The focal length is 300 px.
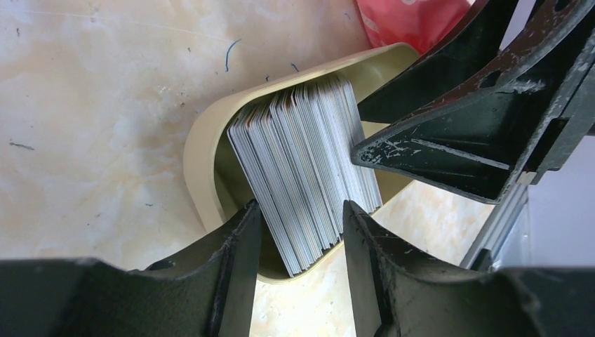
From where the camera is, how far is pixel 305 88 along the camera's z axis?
15.8cm

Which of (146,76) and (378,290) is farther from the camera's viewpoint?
(146,76)

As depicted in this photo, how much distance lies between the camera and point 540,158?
0.477 ft

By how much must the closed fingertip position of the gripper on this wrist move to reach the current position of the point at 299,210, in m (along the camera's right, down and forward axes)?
(-0.002, 0.003, 0.008)

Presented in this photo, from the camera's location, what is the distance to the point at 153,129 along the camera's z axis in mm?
149

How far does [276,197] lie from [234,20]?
104 millimetres

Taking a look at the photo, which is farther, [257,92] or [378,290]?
[257,92]

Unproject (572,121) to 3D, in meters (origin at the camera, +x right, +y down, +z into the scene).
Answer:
(0.117, -0.020, 0.129)

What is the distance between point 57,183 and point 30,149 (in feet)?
0.055

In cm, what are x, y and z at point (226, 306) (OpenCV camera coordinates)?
(-1.9, 3.5, 7.6)

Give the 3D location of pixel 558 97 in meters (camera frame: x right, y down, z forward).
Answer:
(0.100, -0.028, 0.117)

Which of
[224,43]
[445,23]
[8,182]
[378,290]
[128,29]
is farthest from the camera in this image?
[445,23]

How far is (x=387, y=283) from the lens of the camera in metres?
0.069

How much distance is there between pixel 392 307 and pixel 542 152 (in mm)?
128

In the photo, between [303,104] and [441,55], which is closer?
[303,104]

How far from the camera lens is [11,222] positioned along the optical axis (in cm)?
12.0

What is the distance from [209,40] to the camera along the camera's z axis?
163 mm

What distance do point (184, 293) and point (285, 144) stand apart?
0.103 m

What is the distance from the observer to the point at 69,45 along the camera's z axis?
0.125 m

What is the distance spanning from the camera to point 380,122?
21.5 cm

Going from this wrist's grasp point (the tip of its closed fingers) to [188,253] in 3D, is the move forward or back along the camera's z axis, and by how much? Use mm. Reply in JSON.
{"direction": "back", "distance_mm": 67}

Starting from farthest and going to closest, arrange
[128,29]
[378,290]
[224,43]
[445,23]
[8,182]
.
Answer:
[445,23]
[224,43]
[128,29]
[8,182]
[378,290]

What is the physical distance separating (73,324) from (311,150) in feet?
0.437

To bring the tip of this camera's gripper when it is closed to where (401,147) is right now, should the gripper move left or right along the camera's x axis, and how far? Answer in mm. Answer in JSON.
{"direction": "right", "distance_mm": 53}

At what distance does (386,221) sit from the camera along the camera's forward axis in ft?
0.956

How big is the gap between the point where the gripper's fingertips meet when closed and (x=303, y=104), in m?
0.052

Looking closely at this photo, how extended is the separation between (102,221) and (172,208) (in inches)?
1.24
